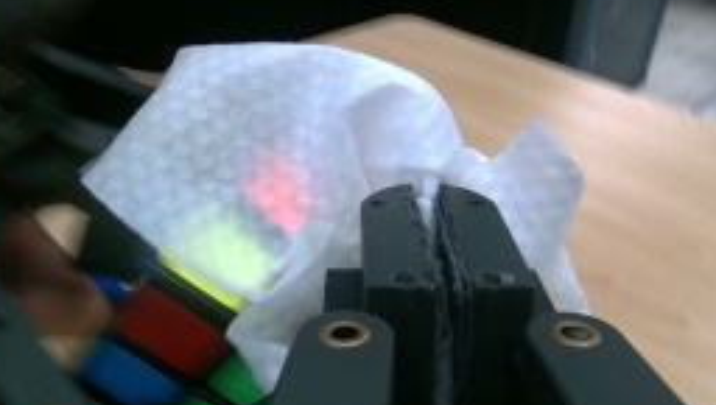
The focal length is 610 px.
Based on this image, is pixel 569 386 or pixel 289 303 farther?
pixel 289 303

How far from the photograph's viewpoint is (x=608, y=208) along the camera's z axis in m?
0.377

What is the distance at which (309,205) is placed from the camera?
0.367 ft

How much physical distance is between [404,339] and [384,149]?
0.148ft

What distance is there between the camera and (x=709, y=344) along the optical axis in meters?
0.285

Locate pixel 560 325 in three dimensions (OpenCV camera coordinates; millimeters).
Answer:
(23, 14, 70)

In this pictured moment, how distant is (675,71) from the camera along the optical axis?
2.204 metres

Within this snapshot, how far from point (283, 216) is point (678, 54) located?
2.632 meters

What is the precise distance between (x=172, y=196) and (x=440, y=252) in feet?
0.196

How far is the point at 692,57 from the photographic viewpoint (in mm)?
2313

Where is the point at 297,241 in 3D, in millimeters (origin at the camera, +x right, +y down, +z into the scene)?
(-11, 7, 116)

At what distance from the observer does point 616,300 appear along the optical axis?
30.9cm

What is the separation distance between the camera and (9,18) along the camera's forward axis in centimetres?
10.0

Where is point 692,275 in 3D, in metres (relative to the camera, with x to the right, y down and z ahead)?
(0.182, 0.040, 0.326)

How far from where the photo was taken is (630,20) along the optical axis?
1760mm

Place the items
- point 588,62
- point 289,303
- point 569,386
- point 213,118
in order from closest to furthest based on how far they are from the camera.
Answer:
point 569,386, point 289,303, point 213,118, point 588,62

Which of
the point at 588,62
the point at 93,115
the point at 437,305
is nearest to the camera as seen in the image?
the point at 437,305

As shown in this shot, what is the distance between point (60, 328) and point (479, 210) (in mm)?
122

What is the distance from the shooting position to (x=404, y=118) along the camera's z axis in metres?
0.112

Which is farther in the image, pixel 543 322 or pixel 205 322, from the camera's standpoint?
pixel 205 322

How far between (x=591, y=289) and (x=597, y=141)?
0.168 meters

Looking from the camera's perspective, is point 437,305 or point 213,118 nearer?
point 437,305
